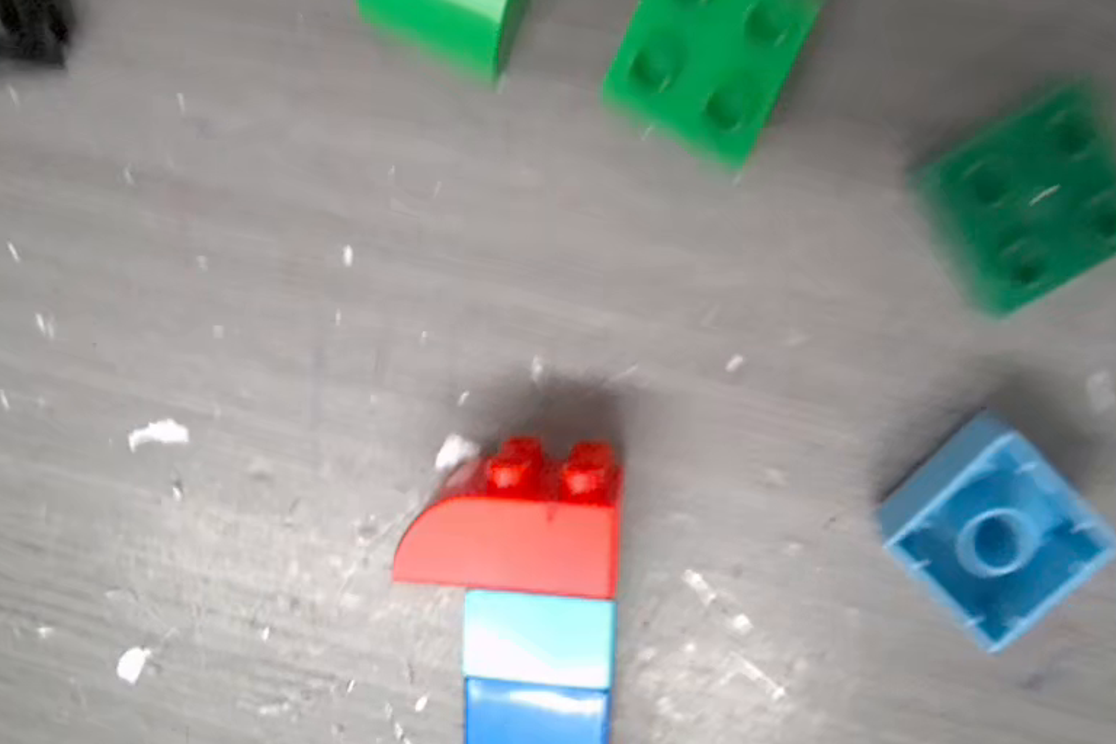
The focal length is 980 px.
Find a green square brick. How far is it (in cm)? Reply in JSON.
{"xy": [714, 39], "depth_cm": 18.5}
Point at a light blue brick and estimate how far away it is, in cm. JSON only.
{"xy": [985, 523], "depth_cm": 20.3}
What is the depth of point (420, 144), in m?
0.217
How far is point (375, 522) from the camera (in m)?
0.239
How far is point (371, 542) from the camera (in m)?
0.241
